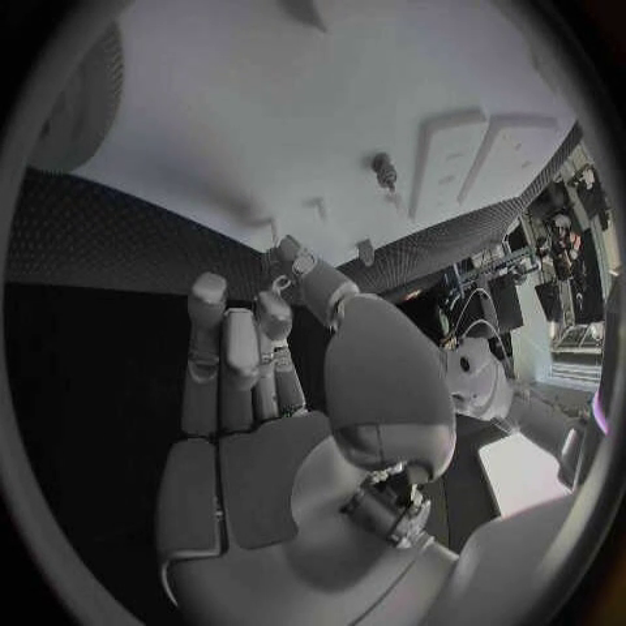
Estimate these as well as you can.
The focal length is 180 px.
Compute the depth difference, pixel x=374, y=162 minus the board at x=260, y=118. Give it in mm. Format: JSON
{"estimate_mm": 39}
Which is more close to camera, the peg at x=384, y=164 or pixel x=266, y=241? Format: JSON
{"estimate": "peg at x=384, y=164"}
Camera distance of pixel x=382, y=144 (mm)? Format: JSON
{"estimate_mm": 87}
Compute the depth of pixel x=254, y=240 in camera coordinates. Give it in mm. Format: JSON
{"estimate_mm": 155}
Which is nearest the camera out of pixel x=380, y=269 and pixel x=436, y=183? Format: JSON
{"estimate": "pixel x=436, y=183"}
